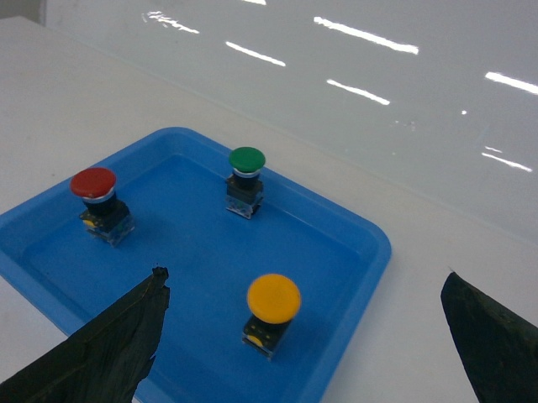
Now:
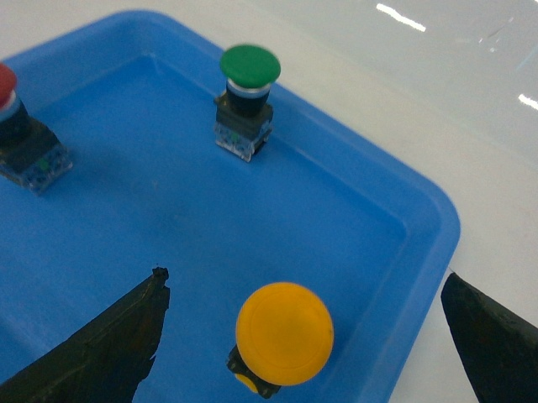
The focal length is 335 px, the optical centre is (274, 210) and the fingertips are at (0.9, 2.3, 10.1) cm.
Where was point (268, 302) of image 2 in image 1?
[263, 283]
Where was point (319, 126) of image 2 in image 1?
[296, 193]
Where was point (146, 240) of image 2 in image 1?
[185, 271]
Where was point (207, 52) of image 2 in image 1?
[218, 151]
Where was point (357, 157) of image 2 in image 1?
[321, 211]
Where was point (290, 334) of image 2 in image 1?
[276, 297]
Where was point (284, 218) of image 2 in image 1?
[275, 253]
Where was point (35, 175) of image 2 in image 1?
[114, 234]
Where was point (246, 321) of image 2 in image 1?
[252, 291]
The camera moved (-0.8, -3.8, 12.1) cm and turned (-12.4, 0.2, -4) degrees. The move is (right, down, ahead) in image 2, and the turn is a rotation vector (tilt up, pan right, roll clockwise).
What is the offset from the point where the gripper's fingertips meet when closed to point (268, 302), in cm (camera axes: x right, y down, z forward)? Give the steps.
In image 1: (263, 283)
Lens distortion: small
Without the rotation = (263, 283) rotated by (12.4, -0.2, 4) degrees = (260, 208)
Parallax in y = 208 − 302 = -94 px
Pixels from centre = 208 − 210 = -2 px
Depth = (focal length × move down − pixels from centre × move ahead) / parallax = (335 × (-3.8) − (-2) × 12.1) / (-94) = (-1273 − (-24.2)) / (-94) = -1248.8 / (-94) = 13.3 cm
Right of the camera = (x − centre x) × depth / focal length = (268 − 274) × 13.3 / 335 = -0.2 cm
Down from the camera = (y − centre y) × depth / focal length = (302 − 210) × 13.3 / 335 = 3.7 cm
From the fingertips = (right, down, depth) − fingertips = (-0.2, 3.7, 13.3) − (0.9, 2.3, 10.1) = (-1.1, 1.4, 3.2) cm
Is that point where the fingertips would close? no
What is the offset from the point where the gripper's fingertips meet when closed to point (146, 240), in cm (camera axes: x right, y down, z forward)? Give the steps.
In image 1: (185, 271)
Lens distortion: small
Without the rotation = (185, 271) rotated by (12.4, -0.2, 4) degrees = (183, 192)
Parallax in y = 192 − 240 = -48 px
Pixels from centre = 192 − 210 = -18 px
Depth = (focal length × move down − pixels from centre × move ahead) / parallax = (335 × (-3.8) − (-18) × 12.1) / (-48) = (-1273 − (-217.8)) / (-48) = -1055.2 / (-48) = 22.0 cm
Right of the camera = (x − centre x) × depth / focal length = (146 − 274) × 22.0 / 335 = -8.4 cm
Down from the camera = (y − centre y) × depth / focal length = (240 − 210) × 22.0 / 335 = 2.0 cm
From the fingertips = (right, down, depth) − fingertips = (-8.4, 2.0, 22.0) − (0.9, 2.3, 10.1) = (-9.3, -0.3, 11.9) cm
Is that point where the fingertips would close? no
